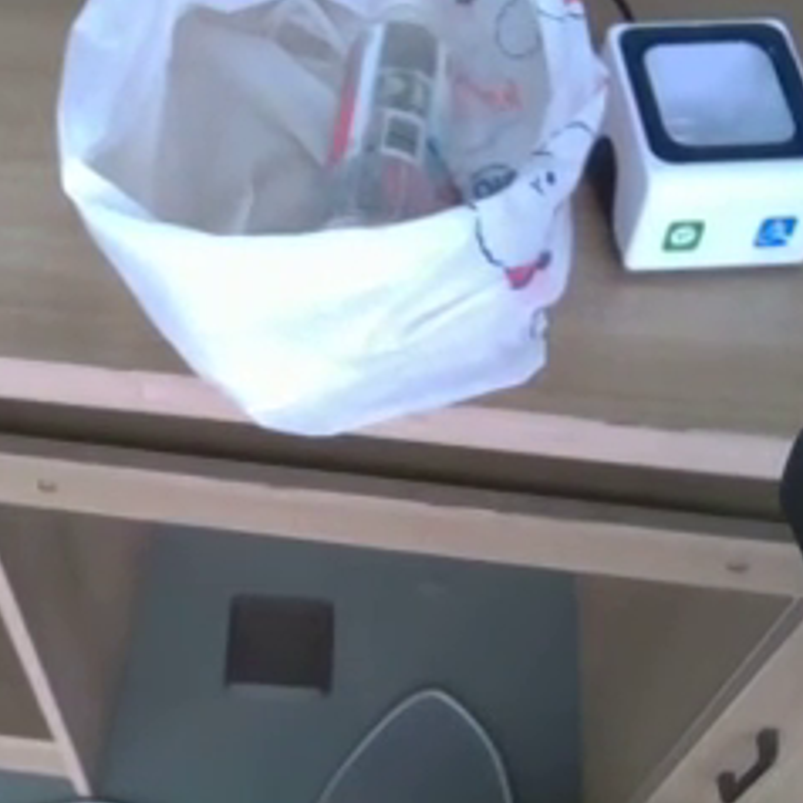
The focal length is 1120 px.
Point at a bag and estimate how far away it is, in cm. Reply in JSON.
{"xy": [322, 170], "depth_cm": 51.9}
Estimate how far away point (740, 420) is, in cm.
47.5
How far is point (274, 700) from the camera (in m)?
1.110
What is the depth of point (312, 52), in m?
0.584
